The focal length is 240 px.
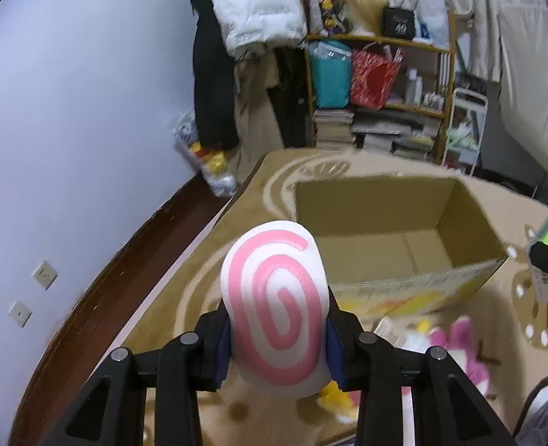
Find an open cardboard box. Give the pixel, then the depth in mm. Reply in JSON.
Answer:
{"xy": [394, 241], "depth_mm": 337}

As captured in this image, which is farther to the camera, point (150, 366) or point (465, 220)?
point (465, 220)

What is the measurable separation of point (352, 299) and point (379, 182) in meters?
0.157

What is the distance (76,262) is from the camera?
73.1 cm

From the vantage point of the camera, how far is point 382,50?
755mm

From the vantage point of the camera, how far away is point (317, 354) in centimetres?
8.9

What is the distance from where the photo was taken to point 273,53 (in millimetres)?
921

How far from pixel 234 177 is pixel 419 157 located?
3.221 ft

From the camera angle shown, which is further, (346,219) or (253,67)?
(253,67)

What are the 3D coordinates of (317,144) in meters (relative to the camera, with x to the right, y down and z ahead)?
(0.222, -0.405, 1.180)

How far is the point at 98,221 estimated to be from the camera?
2.669 ft

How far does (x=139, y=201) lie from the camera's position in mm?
1001

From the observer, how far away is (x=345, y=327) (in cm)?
8.2

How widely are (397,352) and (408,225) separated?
1.041 ft

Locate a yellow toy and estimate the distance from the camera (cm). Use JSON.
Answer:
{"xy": [336, 401], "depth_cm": 16.8}

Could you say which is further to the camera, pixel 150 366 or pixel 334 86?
pixel 334 86

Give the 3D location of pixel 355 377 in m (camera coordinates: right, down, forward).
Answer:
(0.025, 0.047, 0.060)

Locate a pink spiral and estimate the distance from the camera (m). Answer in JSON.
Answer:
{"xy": [278, 311], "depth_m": 0.091}

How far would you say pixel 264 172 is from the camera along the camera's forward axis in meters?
0.592

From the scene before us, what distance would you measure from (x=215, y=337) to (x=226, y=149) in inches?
43.29
